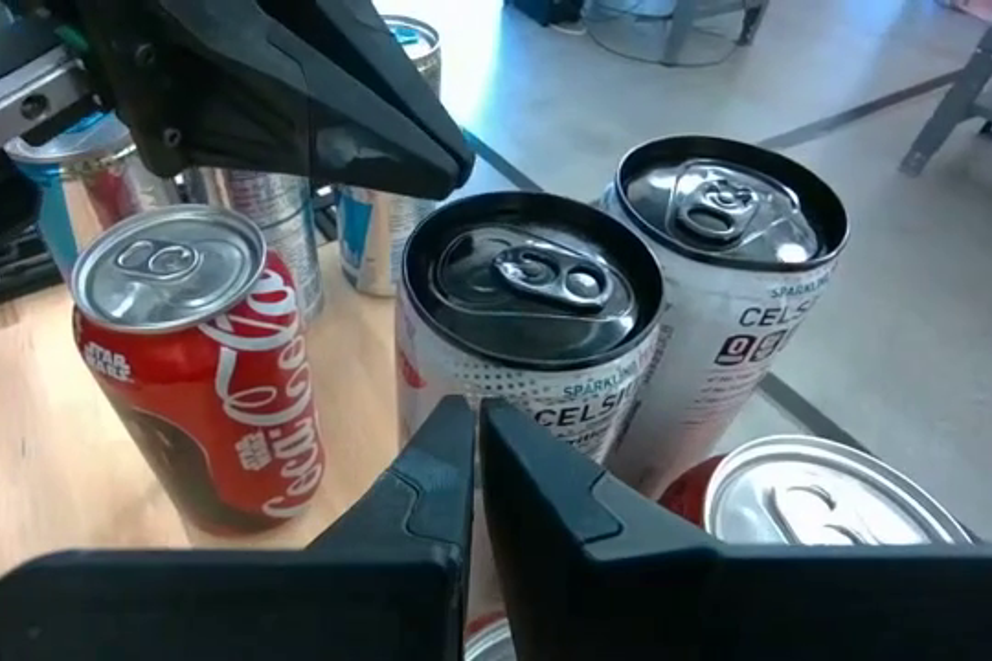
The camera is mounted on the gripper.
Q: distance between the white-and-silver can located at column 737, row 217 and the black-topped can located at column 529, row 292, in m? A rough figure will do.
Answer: 0.06 meters.
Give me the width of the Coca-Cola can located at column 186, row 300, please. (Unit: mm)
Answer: 59 millimeters.
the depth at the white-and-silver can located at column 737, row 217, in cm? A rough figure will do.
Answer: 14 centimeters.
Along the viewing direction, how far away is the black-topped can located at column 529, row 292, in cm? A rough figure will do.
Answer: 12 centimeters.
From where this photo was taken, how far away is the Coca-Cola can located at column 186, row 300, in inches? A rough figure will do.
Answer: 6 inches.
